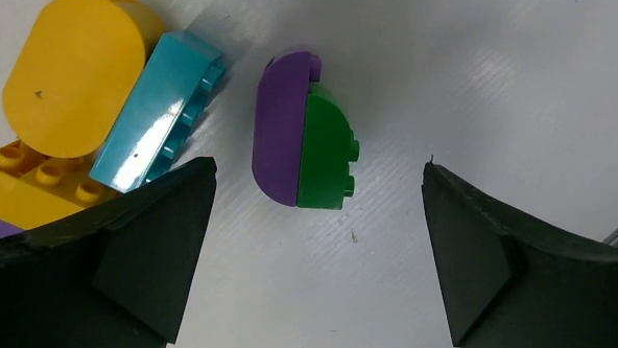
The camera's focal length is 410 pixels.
Would pushing the purple-and-green brick at x=303, y=143 away from the teal brick at x=162, y=121 send it rightward in this image?
Answer:
Yes
A gripper sweeps horizontally across the image from the left edge to the right edge. Which does it pass first, the teal brick at x=162, y=121 or the purple-and-green brick at x=303, y=143?
Answer:
The teal brick
